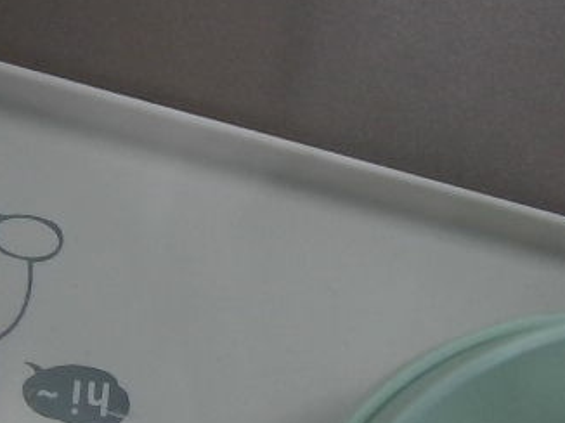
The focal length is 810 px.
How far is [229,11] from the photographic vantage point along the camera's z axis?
230 mm

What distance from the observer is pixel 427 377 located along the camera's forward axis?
19.6 cm

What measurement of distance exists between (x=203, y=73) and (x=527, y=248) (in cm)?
10.4

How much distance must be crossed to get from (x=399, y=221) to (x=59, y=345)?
0.327 ft

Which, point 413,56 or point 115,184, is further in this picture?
point 413,56

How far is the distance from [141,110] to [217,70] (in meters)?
0.026

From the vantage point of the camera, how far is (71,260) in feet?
0.699

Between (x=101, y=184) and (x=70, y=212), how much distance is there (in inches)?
0.44

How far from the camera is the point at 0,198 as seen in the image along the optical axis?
8.34 inches

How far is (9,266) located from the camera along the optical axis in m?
0.210

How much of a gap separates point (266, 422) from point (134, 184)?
74mm

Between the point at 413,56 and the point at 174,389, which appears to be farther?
the point at 413,56

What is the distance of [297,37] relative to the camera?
23.2 centimetres

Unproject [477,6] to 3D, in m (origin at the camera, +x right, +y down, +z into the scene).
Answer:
(0.057, -0.060, 0.243)

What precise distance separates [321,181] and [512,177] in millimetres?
57

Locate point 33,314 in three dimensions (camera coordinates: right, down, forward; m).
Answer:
(-0.066, 0.027, 0.210)

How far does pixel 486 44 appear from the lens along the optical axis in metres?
0.242

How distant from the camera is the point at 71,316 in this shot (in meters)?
0.212

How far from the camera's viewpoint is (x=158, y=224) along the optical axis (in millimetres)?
218

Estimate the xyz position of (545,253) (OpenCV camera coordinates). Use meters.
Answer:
(0.075, 0.012, 0.235)
